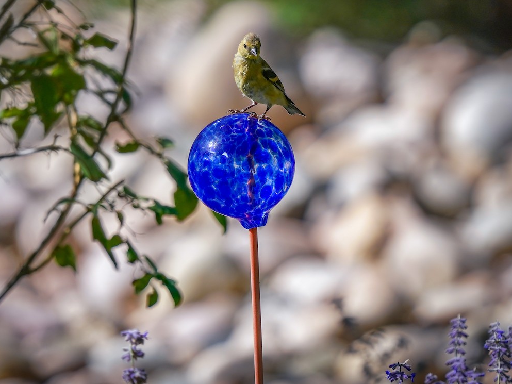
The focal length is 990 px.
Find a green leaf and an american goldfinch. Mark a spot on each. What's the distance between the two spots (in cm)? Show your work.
Green leaf: pixel (45, 99), depth ≈ 116.5 cm
American goldfinch: pixel (259, 78), depth ≈ 128.1 cm
Difference across the image ≈ 25.6 cm
Depth difference = 128.1 − 116.5 = 11.6 cm
Total distance = √(difference across the image² + depth difference²) = √(25.6² + 11.6²) = 28.1 cm
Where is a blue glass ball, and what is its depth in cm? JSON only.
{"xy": [241, 167], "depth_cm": 113.1}
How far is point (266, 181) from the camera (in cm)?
114.1
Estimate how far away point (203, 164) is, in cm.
114.5
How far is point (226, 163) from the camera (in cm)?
113.3
